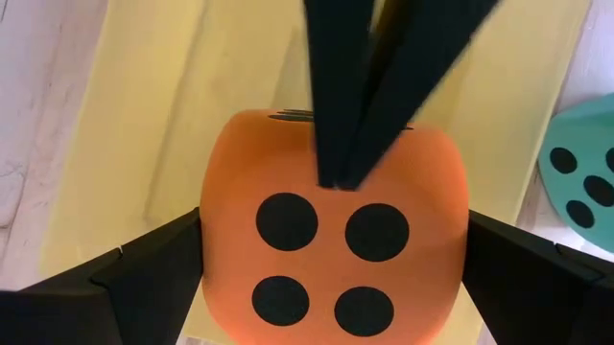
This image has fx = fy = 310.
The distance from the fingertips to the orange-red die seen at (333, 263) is 19 mm.
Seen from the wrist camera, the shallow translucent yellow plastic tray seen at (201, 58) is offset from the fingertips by 72 mm left.
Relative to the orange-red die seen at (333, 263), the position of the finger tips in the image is higher.
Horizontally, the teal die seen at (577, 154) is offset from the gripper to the right.
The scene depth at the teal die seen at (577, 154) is 166 mm.
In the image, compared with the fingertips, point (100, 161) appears higher.
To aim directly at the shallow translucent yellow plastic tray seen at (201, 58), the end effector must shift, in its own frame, up.
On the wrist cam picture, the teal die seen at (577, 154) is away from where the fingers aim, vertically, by 6 mm up.
